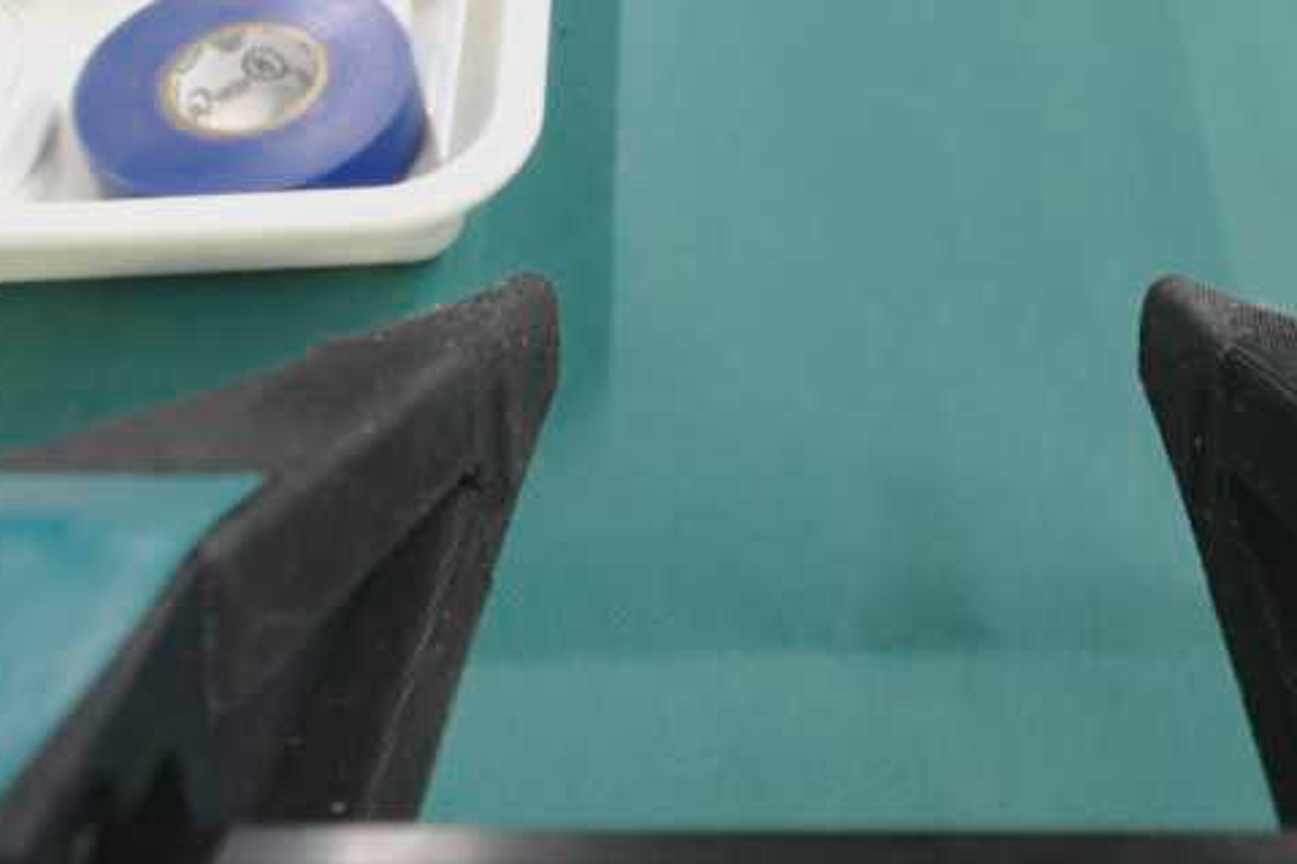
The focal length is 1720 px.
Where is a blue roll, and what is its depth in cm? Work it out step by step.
Position in the image: (258, 82)
Opposite edges: (75, 92), (416, 72)
Size in the image = √((416 - 75)² + (92 - 72)²) = 342 px
True size ≈ 7.5 cm
Depth = focal length · true size / size in the image = 1720 · 7.5 / 342 = 37.7 cm
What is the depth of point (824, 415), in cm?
35.2
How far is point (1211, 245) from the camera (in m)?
0.382
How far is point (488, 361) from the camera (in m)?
0.140
